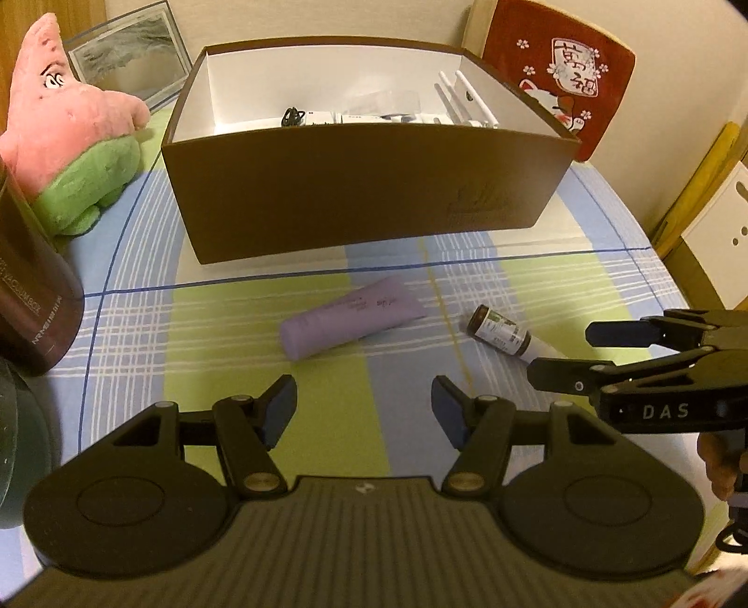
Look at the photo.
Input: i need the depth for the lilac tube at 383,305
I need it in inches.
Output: 9.9 inches
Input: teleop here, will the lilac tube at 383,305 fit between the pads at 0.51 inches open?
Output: No
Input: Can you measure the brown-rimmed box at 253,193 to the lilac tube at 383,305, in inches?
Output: 4.8 inches
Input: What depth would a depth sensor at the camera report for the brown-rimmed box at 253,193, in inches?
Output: 8.7 inches
